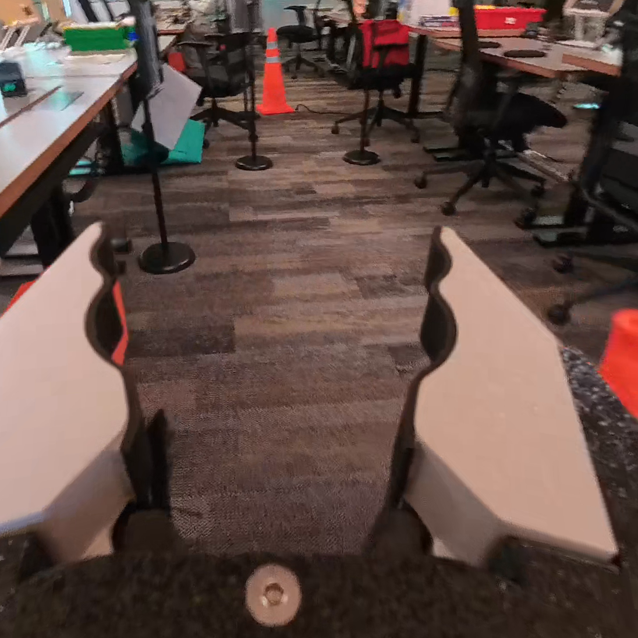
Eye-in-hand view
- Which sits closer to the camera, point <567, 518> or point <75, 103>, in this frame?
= point <567, 518>
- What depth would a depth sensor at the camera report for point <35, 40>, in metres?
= 2.082
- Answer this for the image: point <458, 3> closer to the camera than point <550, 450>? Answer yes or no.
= No
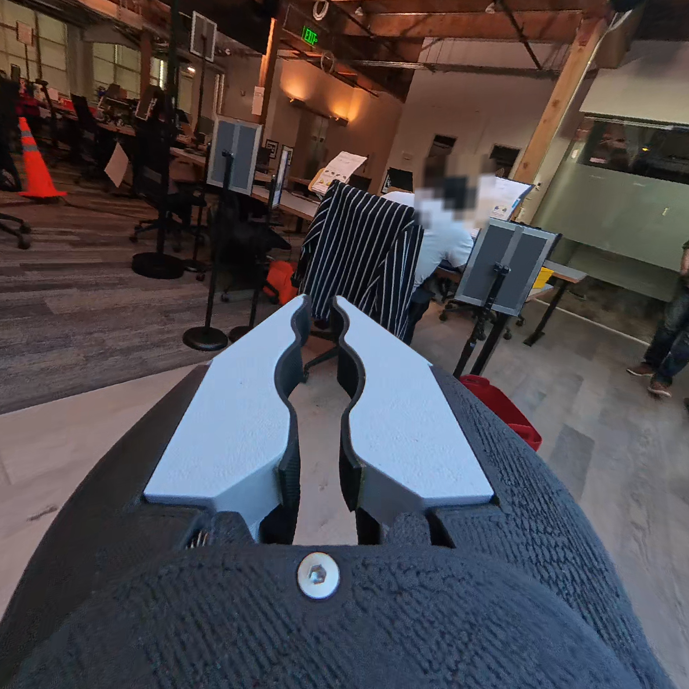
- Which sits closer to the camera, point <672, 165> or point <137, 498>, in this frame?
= point <137, 498>
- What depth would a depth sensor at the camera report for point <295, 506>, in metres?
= 1.210
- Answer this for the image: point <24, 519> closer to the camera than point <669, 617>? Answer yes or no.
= Yes
